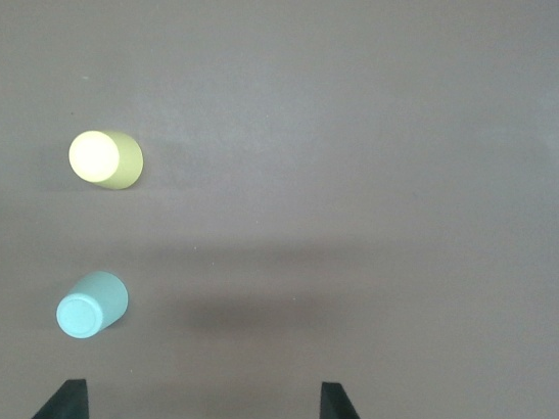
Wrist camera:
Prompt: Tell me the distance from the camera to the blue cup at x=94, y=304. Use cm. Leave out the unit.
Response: 46.7

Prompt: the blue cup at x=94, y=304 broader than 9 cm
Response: No.

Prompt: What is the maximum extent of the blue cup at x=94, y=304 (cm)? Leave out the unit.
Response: 9.8

